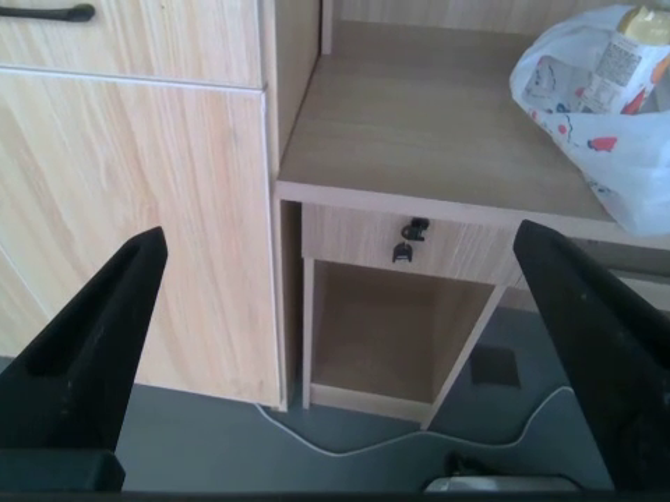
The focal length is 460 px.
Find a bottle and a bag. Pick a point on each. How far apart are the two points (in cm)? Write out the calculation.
Bottle: pixel (651, 34), depth ≈ 49.2 cm
Bag: pixel (651, 158), depth ≈ 43.2 cm
Gap in the image plane ≈ 15.7 cm
Depth gap = 49.2 − 43.2 = 6.0 cm
Distance = √(gap in the image plane² + depth gap²) = √(15.7² + 6.0²) = 16.8 cm
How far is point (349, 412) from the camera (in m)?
1.030
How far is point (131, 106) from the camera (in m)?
0.470
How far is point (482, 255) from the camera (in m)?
0.567
